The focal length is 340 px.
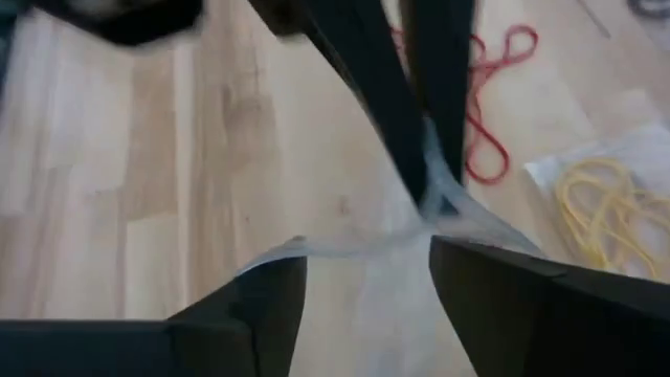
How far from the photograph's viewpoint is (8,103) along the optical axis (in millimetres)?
336

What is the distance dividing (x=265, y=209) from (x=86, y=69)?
0.26 m

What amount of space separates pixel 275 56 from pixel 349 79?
25.2cm

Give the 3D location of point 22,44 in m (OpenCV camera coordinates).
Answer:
(-0.342, -0.160, 0.366)

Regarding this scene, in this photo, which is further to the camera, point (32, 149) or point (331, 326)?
point (32, 149)

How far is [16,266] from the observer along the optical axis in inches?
10.53

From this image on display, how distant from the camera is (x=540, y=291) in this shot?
0.205 feet

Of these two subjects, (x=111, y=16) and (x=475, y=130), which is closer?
(x=111, y=16)

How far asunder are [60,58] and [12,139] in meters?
0.10

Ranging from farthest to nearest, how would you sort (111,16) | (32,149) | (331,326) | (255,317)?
(32,149)
(331,326)
(111,16)
(255,317)

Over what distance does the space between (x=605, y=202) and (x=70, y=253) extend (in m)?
0.39

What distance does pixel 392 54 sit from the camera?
0.07m

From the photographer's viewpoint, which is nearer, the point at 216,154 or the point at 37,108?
the point at 216,154

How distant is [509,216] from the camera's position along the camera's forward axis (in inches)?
8.77

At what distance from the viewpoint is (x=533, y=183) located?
0.23 metres

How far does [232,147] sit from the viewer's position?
0.28m

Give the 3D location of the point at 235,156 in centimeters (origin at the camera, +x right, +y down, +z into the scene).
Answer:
(-8.2, -2.8, 27.3)

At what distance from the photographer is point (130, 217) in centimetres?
26.8

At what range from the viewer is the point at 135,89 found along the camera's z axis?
0.32 metres

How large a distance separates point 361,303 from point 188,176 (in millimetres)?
168

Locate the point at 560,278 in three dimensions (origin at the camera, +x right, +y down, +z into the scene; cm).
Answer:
(4.0, 1.6, 6.1)

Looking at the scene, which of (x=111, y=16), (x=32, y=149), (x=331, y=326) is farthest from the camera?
(x=32, y=149)

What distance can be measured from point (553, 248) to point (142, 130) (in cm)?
33.1
